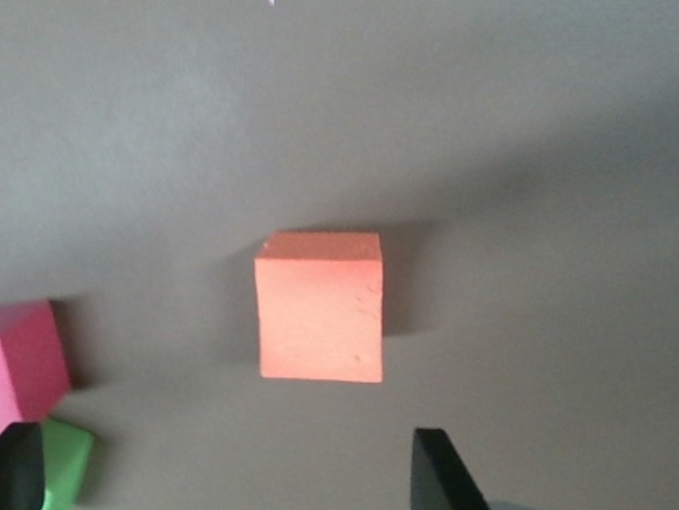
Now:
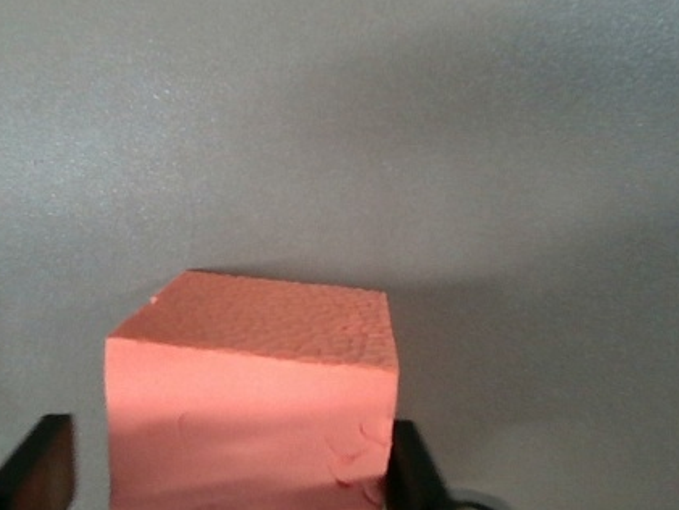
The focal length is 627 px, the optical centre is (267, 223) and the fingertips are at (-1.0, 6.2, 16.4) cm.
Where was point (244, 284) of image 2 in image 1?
[306, 235]
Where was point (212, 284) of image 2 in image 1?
[291, 236]
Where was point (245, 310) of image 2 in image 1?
[311, 244]
